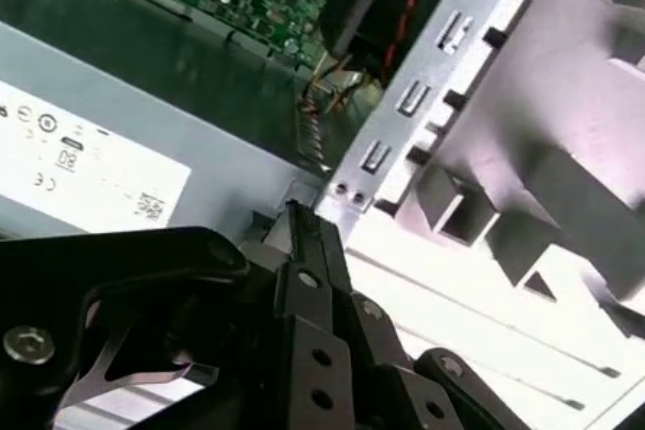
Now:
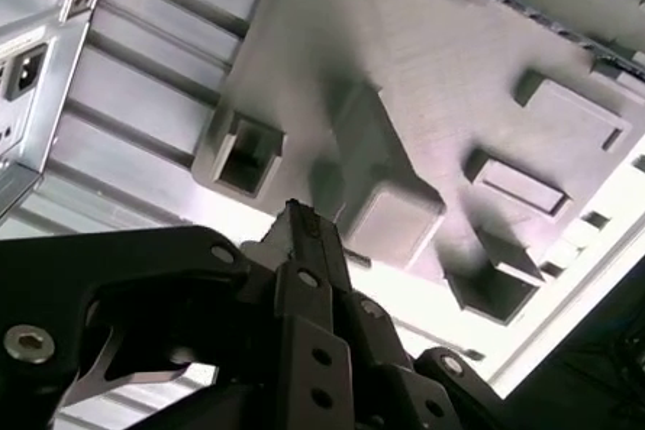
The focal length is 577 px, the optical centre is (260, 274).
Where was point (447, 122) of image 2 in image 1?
[624, 179]
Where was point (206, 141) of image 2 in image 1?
[413, 193]
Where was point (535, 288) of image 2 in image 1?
out of view
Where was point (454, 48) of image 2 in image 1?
[640, 120]
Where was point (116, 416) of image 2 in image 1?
hidden
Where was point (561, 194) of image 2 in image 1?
out of view
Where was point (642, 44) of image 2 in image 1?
out of view
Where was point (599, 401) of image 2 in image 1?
hidden
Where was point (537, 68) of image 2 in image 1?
out of view
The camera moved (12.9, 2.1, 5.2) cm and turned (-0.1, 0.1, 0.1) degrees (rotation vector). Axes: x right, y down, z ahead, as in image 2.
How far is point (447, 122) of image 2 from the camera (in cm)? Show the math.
Match in image 1: (624, 179)
Lens distortion: small
Corrected for the turn = (624, 179) rotated by (0.1, -0.1, -0.1) degrees = (623, 177)
Shift in x = 623 - 447 = 176 px
Pixels from centre = 623 - 260 = 363 px
Depth = (focal length * move right - pixels from centre * move ahead) / shift = (577 * 12.9 - 363 * 5.2) / 176 = (7443.3 - 1887.6) / 176 = 5555.7 / 176 = 31.6 cm
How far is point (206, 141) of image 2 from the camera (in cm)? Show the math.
Match in image 1: (413, 193)
Lens distortion: small
Corrected for the turn = (413, 193) rotated by (0.1, -0.1, -0.1) degrees = (412, 192)
Shift in x = 412 - 206 = 206 px
Pixels from centre = 412 - 260 = 152 px
Depth = (focal length * move right - pixels from centre * move ahead) / shift = (577 * 12.9 - 152 * 5.2) / 206 = (7443.3 - 790.4) / 206 = 6652.9 / 206 = 32.3 cm
